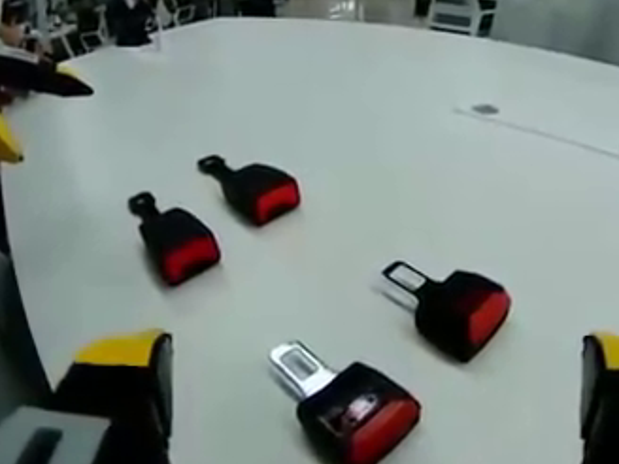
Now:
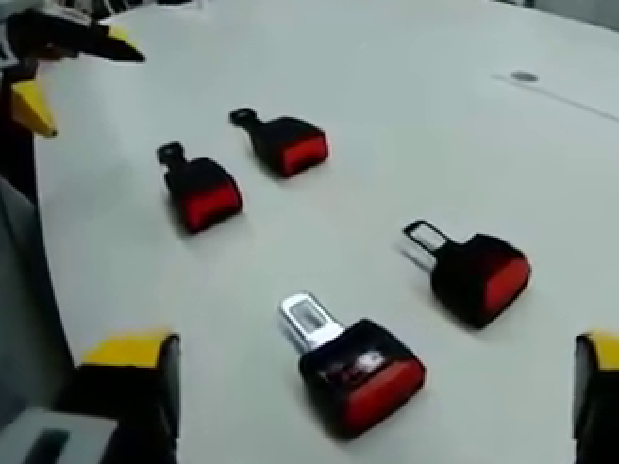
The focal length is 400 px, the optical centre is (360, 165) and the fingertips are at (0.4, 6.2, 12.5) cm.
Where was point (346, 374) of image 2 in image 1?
[345, 418]
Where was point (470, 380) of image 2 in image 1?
[461, 413]
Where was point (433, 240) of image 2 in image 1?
[412, 280]
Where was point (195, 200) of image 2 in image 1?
[172, 252]
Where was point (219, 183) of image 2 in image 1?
[196, 234]
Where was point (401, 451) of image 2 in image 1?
out of view
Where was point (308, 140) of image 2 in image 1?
[280, 187]
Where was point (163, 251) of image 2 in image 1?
[142, 304]
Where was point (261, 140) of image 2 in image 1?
[232, 188]
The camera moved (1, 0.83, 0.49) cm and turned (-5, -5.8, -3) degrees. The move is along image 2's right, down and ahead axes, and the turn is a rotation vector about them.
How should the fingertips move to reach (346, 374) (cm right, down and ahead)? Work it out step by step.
In image 1: (345, 418)
Lens distortion: too large to triangulate
Depth ~ 16.6 cm
Right of the camera ~ -0.6 cm
Down from the camera ~ 9.7 cm
From the fingertips = (right, down, depth) - fingertips = (-0.6, 9.7, 16.6) - (0.4, 6.2, 12.5) = (-1.0, 3.5, 4.1) cm
Would the fingertips close on that exact spot? no
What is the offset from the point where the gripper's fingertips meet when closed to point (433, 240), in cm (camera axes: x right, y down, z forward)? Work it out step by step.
In image 1: (412, 280)
Lens distortion: small
With the camera's turn undone = (412, 280) rotated by (5, 5.8, 3) degrees = (447, 248)
Shift in x = 447 - 433 = 14 px
Pixels from centre = 447 - 360 = 87 px
Depth = (focal length * move right - pixels from centre * move ahead) / shift = (400 * 1 - 87 * 0.49) / 14 = (400 - 42.63) / 14 = 357.37 / 14 = 25.5 cm
Right of the camera ~ 4.8 cm
Down from the camera ~ 4.9 cm
From the fingertips = (right, down, depth) - fingertips = (4.8, 4.9, 25.5) - (0.4, 6.2, 12.5) = (4.4, -1.3, 13.0) cm
Would the fingertips close on that exact spot? no
